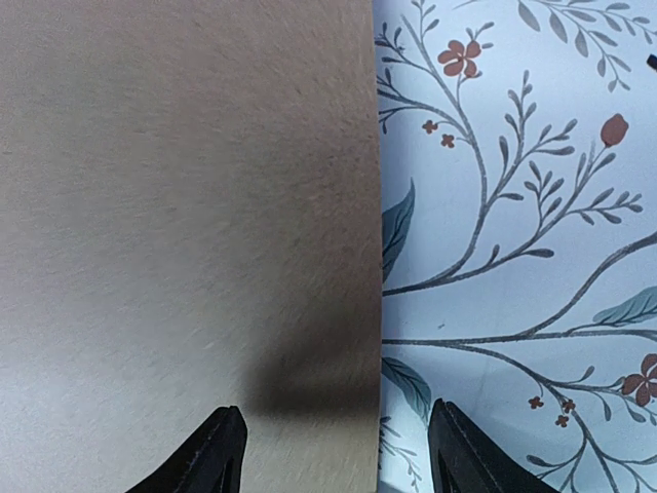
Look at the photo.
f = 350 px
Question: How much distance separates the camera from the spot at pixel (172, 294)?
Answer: 10.4 cm

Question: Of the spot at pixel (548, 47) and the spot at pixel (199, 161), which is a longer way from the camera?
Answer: The spot at pixel (199, 161)

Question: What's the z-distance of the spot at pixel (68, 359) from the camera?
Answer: 10.6 cm

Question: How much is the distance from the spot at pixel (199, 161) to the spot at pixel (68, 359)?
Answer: 9.4 cm

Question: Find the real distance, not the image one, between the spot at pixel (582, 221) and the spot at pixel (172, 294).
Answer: 12.1 cm

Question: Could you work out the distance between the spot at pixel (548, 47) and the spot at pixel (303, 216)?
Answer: 8.7 cm

